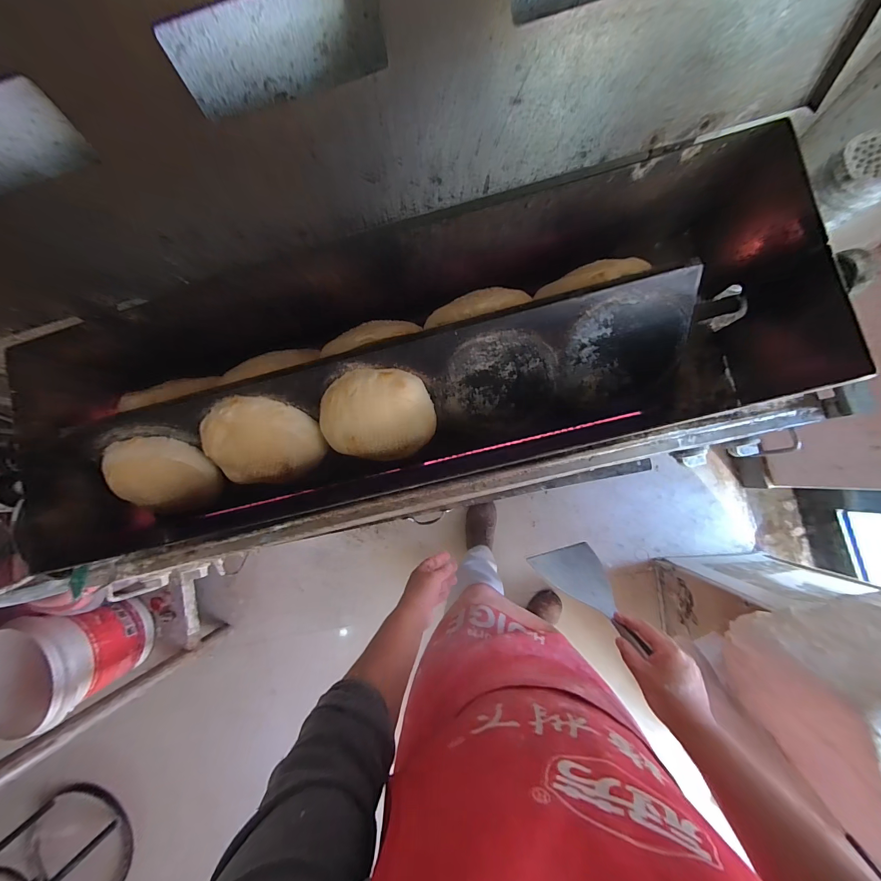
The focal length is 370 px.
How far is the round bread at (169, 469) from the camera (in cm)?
48.5
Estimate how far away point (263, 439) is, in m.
0.43
